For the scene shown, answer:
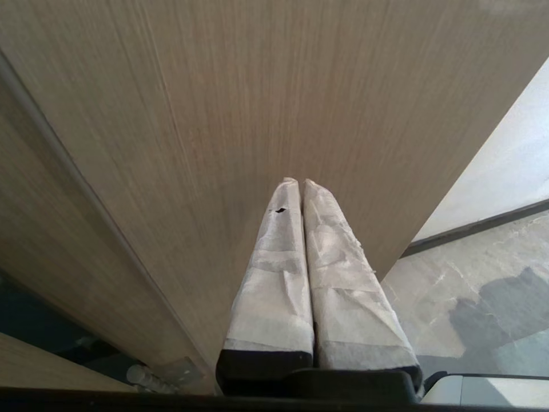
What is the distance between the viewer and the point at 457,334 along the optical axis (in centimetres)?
77.1

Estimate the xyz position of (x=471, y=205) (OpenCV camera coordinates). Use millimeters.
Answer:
(408, 0, 777)

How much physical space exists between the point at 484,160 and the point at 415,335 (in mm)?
382

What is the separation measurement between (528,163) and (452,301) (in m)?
0.319

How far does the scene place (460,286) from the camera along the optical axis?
32.60 inches

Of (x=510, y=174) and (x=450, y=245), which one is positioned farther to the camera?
(x=450, y=245)

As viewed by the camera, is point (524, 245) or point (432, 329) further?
point (524, 245)

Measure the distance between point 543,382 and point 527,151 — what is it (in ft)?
1.203

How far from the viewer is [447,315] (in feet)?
2.597

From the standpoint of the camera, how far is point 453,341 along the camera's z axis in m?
0.762

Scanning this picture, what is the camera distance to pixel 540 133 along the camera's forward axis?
0.597m

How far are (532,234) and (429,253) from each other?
0.268m

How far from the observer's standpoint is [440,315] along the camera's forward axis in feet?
2.596

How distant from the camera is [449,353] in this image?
74.9 cm

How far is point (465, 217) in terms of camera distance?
830 millimetres

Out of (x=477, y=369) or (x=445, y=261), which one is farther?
(x=445, y=261)

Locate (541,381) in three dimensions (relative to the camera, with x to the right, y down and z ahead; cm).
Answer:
(34.7, 22.8, 48.4)
